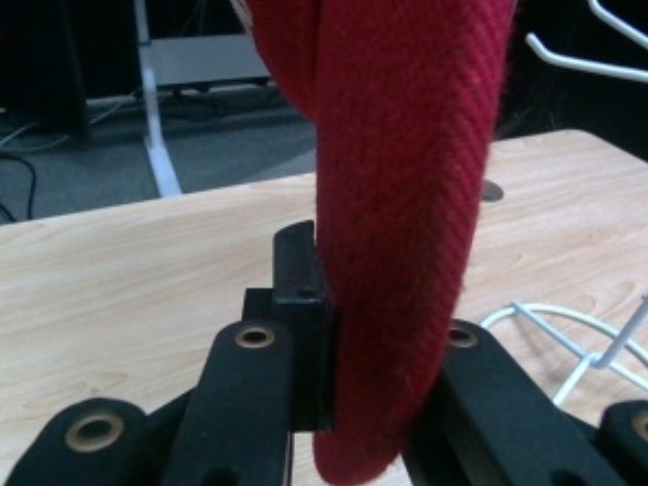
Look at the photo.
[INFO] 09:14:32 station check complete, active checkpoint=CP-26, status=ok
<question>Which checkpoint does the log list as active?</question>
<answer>CP-26</answer>
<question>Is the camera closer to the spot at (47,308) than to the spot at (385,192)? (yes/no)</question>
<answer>no</answer>
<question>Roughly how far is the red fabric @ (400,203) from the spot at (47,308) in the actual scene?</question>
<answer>341 mm</answer>
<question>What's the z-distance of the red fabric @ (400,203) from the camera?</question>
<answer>65 mm</answer>
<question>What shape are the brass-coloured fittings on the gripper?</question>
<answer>Round, ring-like</answer>
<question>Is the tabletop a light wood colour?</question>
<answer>Yes, light wood grain.</answer>
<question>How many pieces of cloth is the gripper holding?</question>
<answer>The gripper is holding one piece of cloth.</answer>
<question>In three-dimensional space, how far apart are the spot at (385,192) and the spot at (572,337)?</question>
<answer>363 mm</answer>
